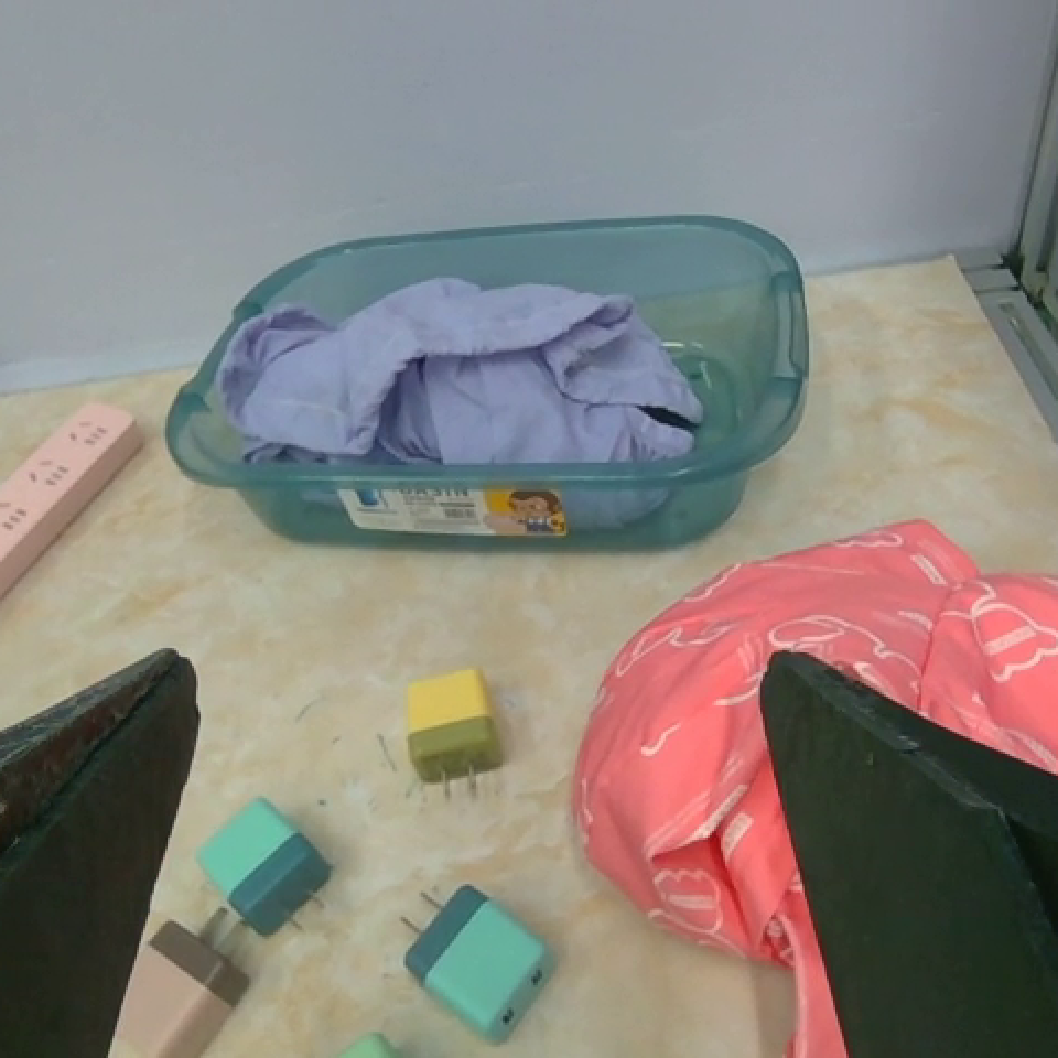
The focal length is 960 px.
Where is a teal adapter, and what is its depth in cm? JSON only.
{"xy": [479, 959], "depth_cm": 36.8}
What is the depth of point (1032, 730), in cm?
32.5
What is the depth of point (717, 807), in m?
0.327
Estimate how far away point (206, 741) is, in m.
0.499
